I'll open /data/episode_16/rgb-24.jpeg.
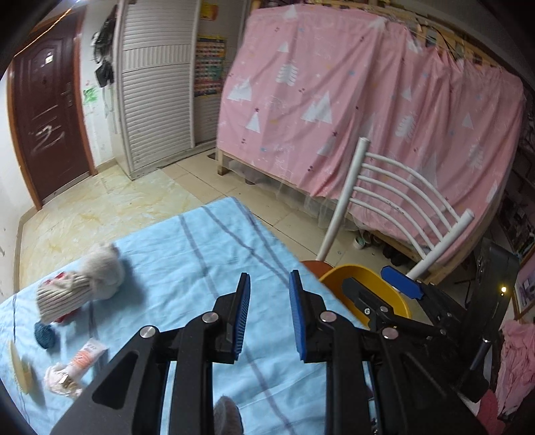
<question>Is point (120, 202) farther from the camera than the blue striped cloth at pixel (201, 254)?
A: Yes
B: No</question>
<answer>A: Yes</answer>
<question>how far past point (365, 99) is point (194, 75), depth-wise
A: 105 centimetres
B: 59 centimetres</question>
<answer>B: 59 centimetres</answer>
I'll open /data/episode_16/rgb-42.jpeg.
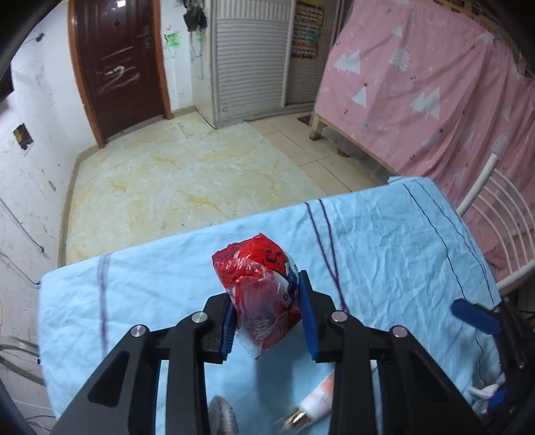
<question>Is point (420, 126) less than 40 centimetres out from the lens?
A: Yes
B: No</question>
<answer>B: No</answer>
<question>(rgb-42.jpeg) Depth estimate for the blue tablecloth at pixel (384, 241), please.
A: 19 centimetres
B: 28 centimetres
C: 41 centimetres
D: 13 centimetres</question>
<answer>A: 19 centimetres</answer>
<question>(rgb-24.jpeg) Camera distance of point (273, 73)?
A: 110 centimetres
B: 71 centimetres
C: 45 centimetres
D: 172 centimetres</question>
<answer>A: 110 centimetres</answer>
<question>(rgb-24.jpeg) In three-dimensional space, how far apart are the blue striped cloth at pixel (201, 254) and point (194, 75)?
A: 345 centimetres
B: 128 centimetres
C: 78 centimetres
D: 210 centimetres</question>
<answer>D: 210 centimetres</answer>
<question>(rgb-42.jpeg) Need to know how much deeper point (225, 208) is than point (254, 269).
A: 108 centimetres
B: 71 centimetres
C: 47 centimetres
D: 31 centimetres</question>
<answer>A: 108 centimetres</answer>
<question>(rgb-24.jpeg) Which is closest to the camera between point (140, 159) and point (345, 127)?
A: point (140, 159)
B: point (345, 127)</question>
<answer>B: point (345, 127)</answer>
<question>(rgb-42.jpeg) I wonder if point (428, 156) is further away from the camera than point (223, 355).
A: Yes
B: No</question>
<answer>A: Yes</answer>
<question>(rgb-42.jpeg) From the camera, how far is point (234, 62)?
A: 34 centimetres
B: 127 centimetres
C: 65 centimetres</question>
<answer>B: 127 centimetres</answer>
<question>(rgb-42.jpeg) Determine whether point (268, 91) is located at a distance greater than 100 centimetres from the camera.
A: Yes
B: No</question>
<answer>A: Yes</answer>
